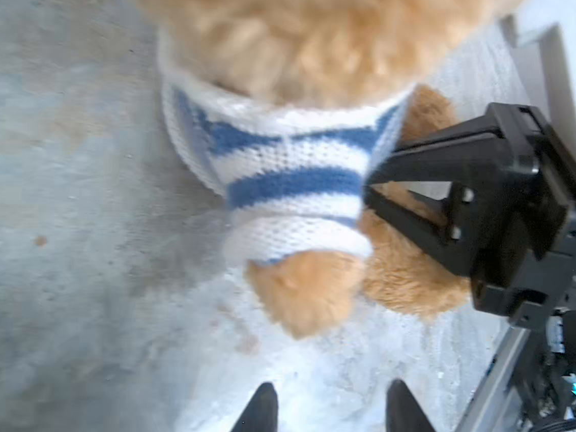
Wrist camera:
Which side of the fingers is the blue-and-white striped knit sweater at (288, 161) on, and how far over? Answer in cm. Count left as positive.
1.1
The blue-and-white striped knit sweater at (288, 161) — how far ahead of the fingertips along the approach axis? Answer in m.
0.029
